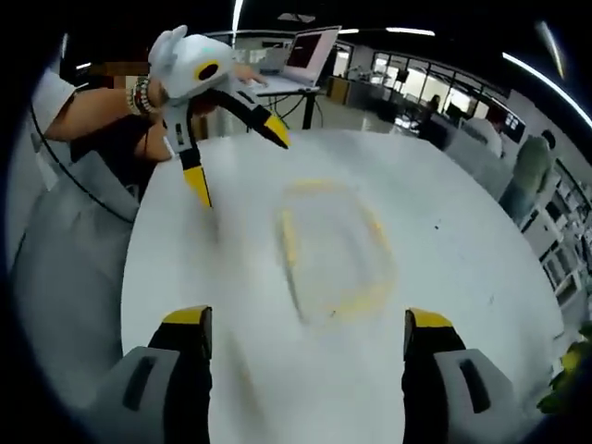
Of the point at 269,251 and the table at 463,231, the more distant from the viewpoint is the table at 463,231.
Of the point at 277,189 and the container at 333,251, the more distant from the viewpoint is the point at 277,189.
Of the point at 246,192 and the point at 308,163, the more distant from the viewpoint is the point at 308,163.
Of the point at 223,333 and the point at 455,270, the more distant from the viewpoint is the point at 455,270.
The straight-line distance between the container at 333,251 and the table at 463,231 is 0.36 m.
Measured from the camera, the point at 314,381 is 0.16 m away.
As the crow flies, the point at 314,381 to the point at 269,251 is 0.18 m.
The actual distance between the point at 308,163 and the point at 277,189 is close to 0.13 m.
